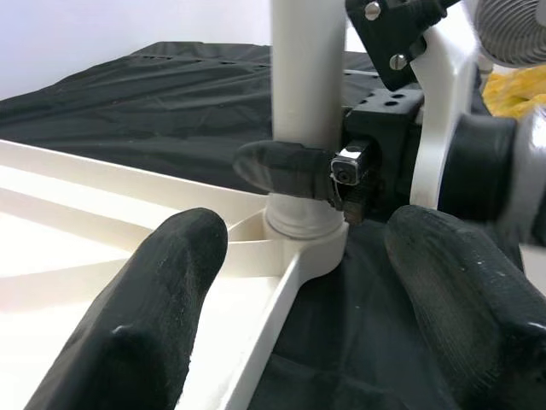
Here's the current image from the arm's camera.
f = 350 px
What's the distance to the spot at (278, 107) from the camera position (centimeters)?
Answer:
16.7 cm
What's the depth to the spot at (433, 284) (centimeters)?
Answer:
7.5 cm
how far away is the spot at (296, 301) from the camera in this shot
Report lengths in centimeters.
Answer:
19.1 cm
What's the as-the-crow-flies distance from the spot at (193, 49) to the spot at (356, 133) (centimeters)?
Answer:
57.6 cm
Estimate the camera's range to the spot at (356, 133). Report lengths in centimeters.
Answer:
14.4 cm
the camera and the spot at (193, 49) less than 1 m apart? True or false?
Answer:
true
